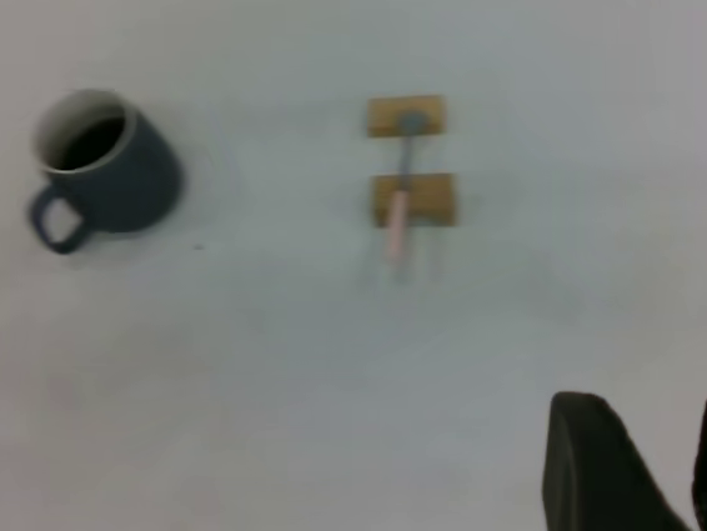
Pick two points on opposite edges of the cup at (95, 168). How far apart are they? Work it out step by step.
Actual size: about 10.9 cm
Endpoints: (72, 95), (116, 231)
Size in pixels = sqrt((116 - 72)^2 + (231 - 95)^2) = 143 px
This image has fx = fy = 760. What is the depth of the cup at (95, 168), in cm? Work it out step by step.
Distance = focal length * actual size / size in pixels = 760 * 10.9 / 143 = 57.9 cm
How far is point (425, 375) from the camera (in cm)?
51.0
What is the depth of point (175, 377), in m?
0.541
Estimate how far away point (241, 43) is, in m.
0.696
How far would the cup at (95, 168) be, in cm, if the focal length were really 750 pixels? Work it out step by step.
Distance = focal length * actual size / size in pixels = 750 * 10.9 / 143 = 57.2 cm
